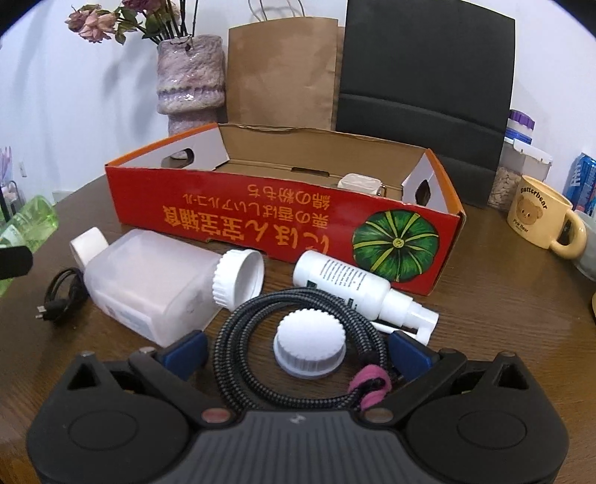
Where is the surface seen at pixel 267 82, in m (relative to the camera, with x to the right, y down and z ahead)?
(-0.054, -0.314, 0.389)

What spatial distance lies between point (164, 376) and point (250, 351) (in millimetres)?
88

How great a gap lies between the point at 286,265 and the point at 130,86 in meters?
0.692

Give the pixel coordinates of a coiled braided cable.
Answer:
(254, 321)

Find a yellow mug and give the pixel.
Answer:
(542,218)

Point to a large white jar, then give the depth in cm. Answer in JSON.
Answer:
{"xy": [157, 283], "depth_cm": 14.1}

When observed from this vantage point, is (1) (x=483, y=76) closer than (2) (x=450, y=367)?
No

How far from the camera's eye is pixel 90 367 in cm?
6.6

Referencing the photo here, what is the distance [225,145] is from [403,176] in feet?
0.935

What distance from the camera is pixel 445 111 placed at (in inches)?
11.94

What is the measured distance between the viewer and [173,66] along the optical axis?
0.341 m

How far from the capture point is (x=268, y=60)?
1.209 feet

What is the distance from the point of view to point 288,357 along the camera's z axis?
0.140 meters

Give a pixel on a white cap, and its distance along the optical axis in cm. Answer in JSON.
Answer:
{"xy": [309, 344], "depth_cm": 14.3}

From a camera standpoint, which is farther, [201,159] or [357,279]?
[201,159]

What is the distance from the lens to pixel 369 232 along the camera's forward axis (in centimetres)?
18.1

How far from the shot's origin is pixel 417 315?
0.155m

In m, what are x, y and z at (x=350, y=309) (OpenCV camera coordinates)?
(0.031, 0.024, 0.164)

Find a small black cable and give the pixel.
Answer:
[62, 298]

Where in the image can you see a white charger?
(360, 184)

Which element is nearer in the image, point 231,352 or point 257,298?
point 231,352

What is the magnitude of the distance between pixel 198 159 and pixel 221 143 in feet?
0.216

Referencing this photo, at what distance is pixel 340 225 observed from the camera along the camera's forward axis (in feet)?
0.605
